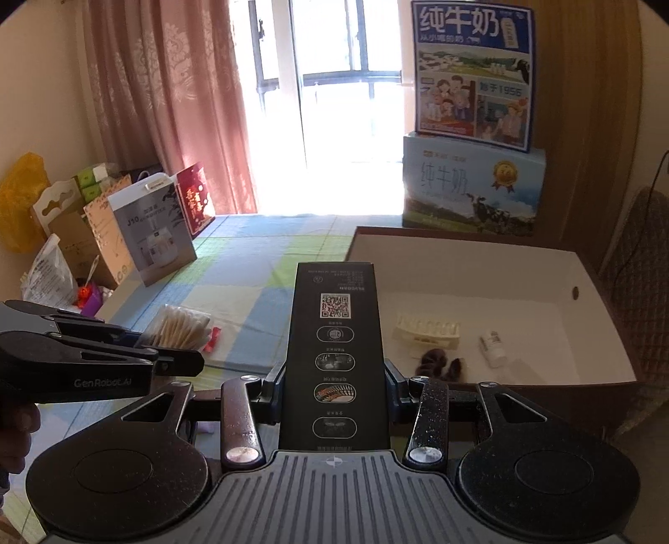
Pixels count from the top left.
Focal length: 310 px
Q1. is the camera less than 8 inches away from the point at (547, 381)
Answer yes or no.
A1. no

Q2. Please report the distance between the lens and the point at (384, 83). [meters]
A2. 1.497 meters.

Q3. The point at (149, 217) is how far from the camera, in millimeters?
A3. I'd say 519 millimeters.

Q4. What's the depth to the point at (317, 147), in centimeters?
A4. That's 169.3 centimeters.

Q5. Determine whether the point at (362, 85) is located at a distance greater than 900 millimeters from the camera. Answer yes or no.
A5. yes

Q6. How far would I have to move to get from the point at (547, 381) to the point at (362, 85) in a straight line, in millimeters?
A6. Just about 1758 millimeters.

